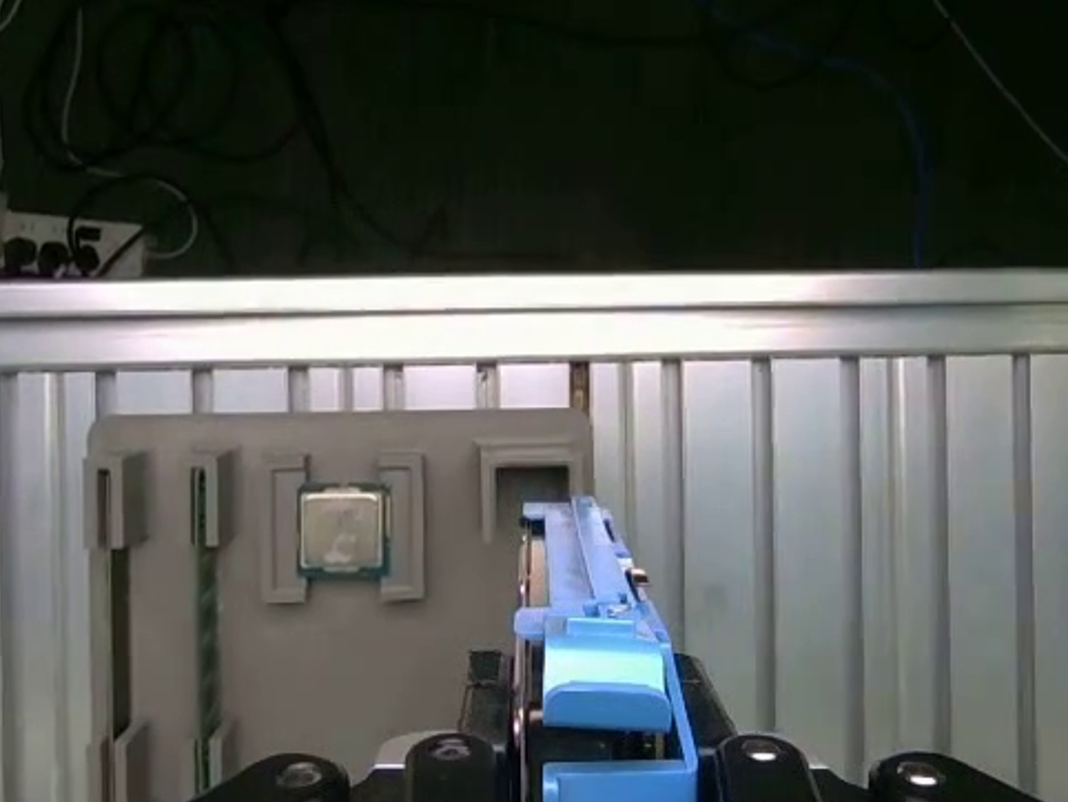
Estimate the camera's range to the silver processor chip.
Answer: 35.0 cm
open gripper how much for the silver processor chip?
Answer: 3.4 cm
